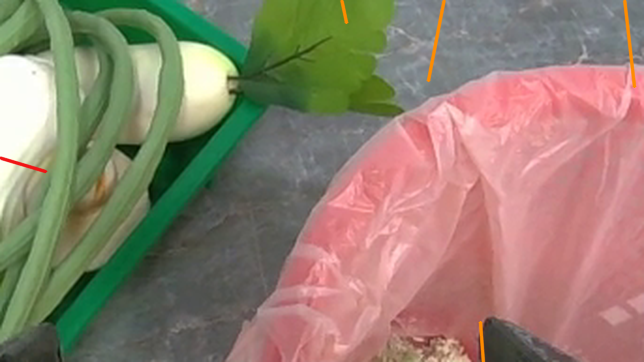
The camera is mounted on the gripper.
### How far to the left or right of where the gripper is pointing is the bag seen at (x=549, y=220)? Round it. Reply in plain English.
0.11 m to the right to line up with the bag seen at (x=549, y=220).

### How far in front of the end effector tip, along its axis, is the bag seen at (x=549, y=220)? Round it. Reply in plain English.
0.11 m forward.

